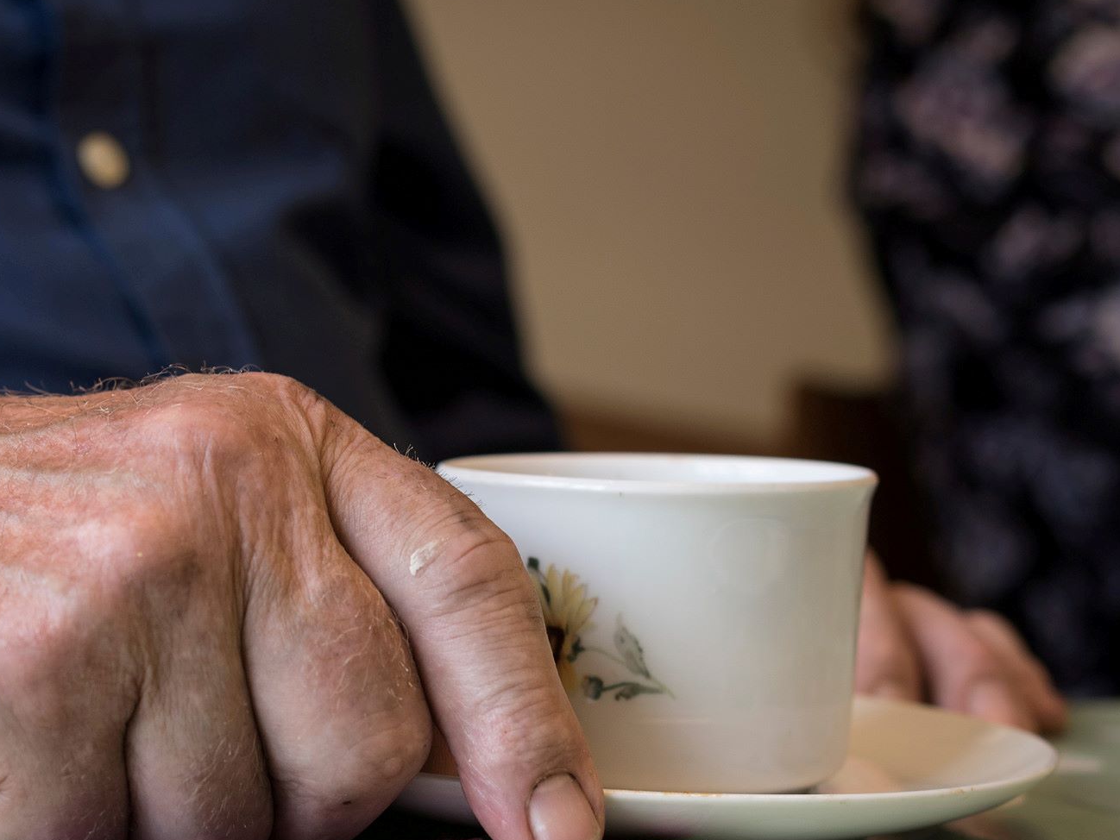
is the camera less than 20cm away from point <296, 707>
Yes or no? no
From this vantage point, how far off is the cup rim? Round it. 39cm
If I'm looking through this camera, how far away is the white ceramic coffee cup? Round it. 40cm
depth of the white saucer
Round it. 37cm
